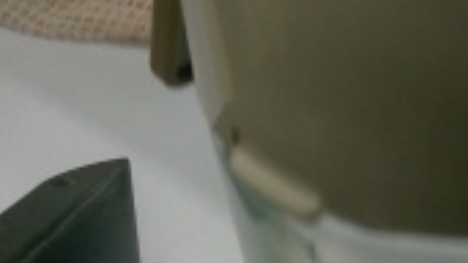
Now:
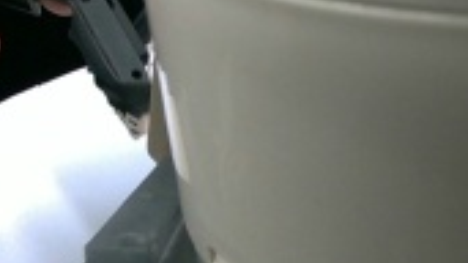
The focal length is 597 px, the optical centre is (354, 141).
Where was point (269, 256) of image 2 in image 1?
moved
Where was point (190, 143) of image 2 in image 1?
moved
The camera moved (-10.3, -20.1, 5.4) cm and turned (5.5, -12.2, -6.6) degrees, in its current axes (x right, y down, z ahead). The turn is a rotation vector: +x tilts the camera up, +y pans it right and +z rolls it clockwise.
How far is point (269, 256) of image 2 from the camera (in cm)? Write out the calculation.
Same point in image 1: it moved, so can't triangulate
Depth ≈ 6.3 cm
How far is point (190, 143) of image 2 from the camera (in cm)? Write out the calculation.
Same point in image 1: it moved, so can't triangulate
Depth ≈ 6.4 cm
